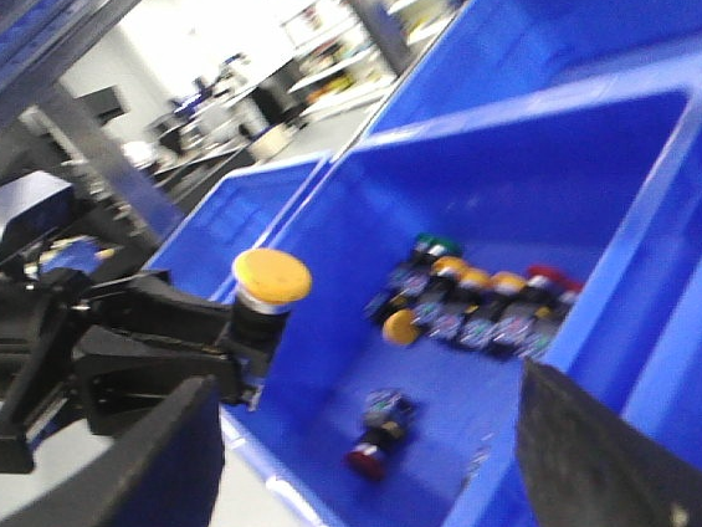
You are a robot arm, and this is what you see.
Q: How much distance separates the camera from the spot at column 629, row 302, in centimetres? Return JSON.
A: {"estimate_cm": 28.8}
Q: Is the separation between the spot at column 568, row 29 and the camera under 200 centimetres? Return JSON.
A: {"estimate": true}
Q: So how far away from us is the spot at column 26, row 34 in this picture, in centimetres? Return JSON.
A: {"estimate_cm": 89.5}
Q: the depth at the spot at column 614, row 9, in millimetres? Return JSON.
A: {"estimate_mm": 715}
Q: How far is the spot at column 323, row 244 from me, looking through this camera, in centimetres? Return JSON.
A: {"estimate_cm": 67.3}
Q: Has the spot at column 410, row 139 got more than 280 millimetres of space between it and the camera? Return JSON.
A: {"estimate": true}
